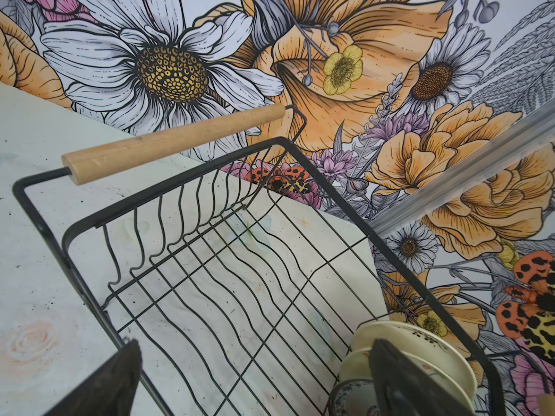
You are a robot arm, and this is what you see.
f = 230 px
is the round wooden handle near (175, 138) behind pixel (135, 80) depth-wise
Answer:
No.
How far is pixel (142, 60) from where the picture was taken in meters? Leave out the unit.
Answer:
0.331
Camera distance of pixel (167, 122) in meters? Leave out the unit.
Answer:
0.406
